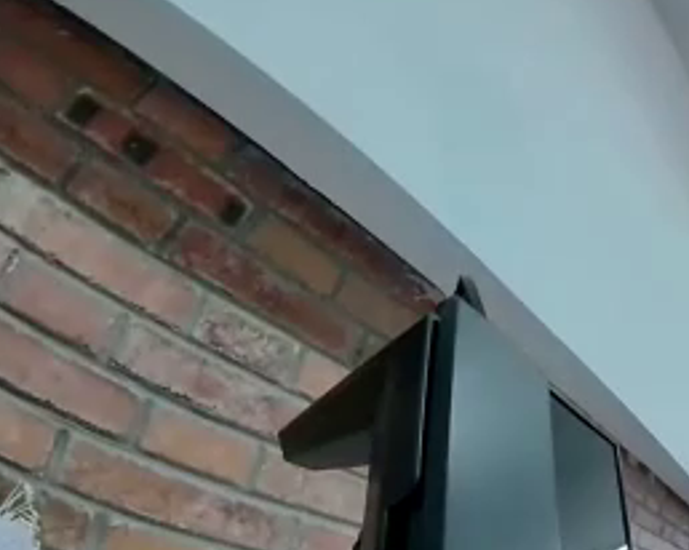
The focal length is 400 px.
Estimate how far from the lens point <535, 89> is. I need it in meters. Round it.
0.61 m from the camera.
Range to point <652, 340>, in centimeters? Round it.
Looks like 64 cm.
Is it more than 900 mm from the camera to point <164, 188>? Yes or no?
no
